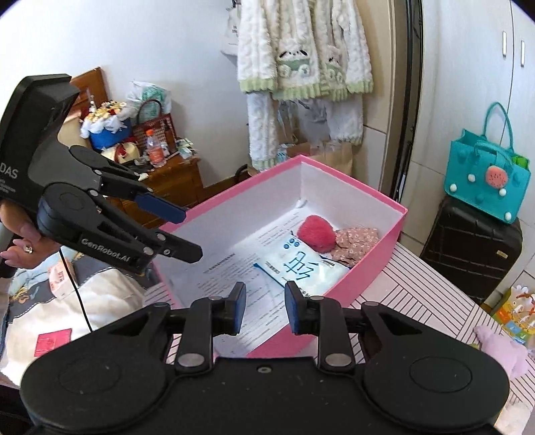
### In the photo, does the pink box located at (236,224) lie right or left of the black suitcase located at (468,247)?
left

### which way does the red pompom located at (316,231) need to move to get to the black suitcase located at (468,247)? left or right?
right

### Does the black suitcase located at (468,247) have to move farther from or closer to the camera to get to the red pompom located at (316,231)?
closer

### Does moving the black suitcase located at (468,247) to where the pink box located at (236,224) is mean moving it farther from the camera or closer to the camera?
closer

